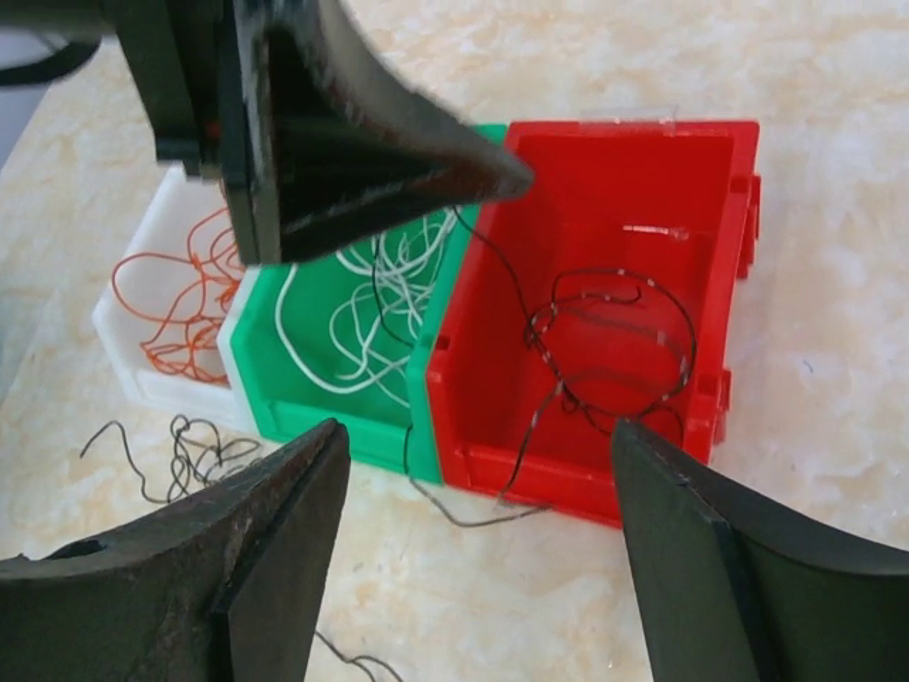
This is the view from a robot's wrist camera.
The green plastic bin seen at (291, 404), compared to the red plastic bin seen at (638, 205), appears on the left side in the image.
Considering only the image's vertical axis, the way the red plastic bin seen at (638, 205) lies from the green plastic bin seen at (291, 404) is up.
